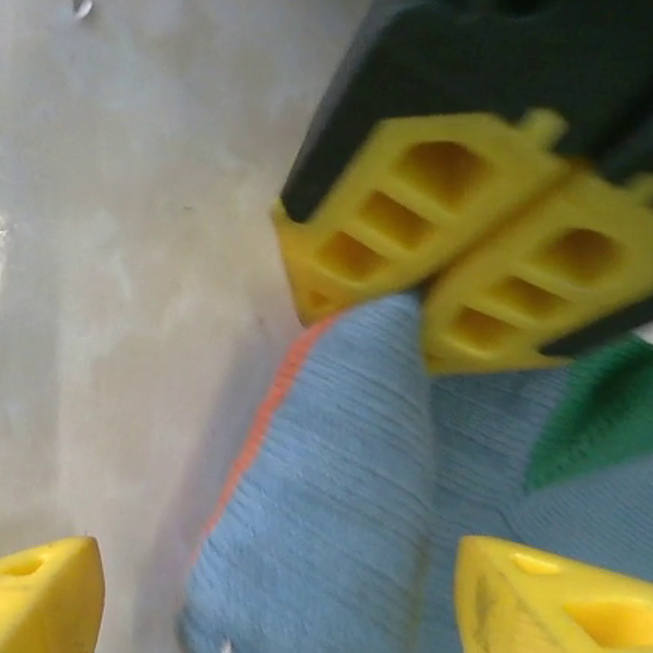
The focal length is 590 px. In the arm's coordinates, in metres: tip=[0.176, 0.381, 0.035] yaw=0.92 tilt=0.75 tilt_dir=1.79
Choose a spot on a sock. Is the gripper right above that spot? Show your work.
Sock: pixel (306, 584)
Where the gripper would land: (278, 567)
Gap right in the image ≈ 0.001 m
Gap up in the image ≈ -0.001 m
Image right, in the arm's axes = (cos(yaw), sin(yaw)) = (cos(0.92), sin(0.92)) = (0.606, 0.796)
Image up, in the arm's axes = (-sin(yaw), cos(yaw)) = (-0.796, 0.606)
Move = gap right × image right + gap up × image up = 0.001 × (0.606, 0.796) + (-0.001) × (-0.796, 0.606) = (0.001, 0.000) m
Goal = tip + move = (0.176, 0.381) + (0.001, 0.000) = (0.177, 0.381) m
Length of the move = √(0.001² + 0.000²) = 0.001 m
Lined up (within 0.02 m)? 0.001 < 0.02, so yes
